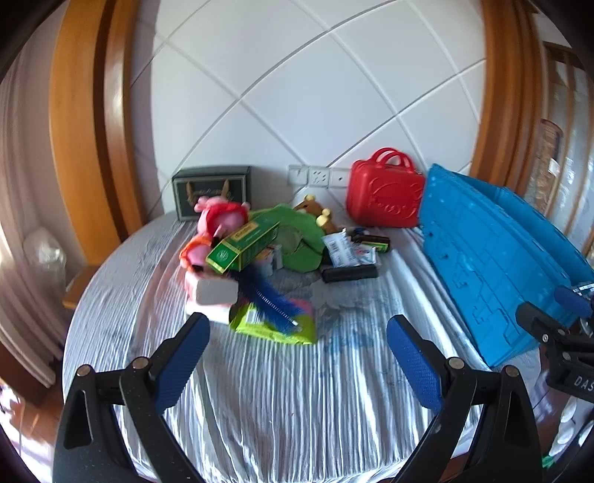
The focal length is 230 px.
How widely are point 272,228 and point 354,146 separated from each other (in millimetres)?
474

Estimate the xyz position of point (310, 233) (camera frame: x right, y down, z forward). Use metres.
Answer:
(0.041, -0.046, 0.627)

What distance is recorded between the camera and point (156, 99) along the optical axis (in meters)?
0.61

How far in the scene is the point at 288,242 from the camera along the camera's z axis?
610 millimetres

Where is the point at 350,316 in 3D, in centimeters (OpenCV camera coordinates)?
(12.1, 14.7, 48.6)

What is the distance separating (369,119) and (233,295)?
750mm

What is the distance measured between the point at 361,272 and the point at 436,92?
2.432 feet

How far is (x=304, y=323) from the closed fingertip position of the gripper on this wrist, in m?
0.32

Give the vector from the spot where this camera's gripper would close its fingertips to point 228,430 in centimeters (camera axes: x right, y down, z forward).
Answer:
(-10.8, 25.5, 14.2)

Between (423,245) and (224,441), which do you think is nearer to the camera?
(224,441)

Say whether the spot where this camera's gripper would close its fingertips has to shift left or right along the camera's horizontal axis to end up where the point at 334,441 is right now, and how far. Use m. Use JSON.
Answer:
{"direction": "right", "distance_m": 0.062}

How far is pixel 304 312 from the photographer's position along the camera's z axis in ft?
1.50

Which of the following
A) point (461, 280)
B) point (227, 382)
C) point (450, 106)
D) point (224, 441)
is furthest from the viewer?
point (450, 106)

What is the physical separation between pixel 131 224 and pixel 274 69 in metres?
0.89

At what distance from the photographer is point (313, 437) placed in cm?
27.3

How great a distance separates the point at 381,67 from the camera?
21.62 inches

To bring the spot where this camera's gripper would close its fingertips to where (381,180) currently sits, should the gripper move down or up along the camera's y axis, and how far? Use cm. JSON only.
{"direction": "up", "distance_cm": 27.3}

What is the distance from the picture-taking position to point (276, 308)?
0.43m

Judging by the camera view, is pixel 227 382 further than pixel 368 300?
No

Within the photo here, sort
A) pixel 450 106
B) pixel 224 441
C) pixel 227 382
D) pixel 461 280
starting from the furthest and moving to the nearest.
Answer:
pixel 450 106, pixel 461 280, pixel 227 382, pixel 224 441

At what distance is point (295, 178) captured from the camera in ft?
2.87

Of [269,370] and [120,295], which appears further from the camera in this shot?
[120,295]

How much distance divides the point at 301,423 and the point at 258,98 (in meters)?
0.91

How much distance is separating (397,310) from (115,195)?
1.14 meters

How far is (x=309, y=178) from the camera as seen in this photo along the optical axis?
0.88 metres

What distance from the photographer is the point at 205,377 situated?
0.35 meters

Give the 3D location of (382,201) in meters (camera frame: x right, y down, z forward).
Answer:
(0.308, -0.173, 0.757)
